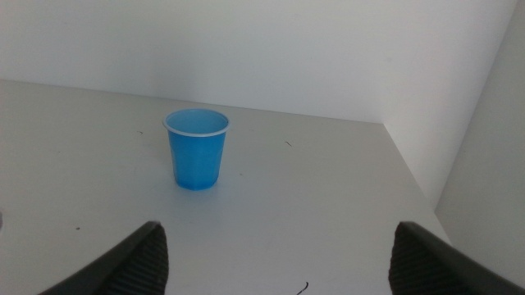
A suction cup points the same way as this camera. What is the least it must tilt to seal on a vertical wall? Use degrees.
Approx. 28 deg.
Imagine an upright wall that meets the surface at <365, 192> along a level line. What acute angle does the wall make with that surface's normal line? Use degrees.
Approx. 0 deg.
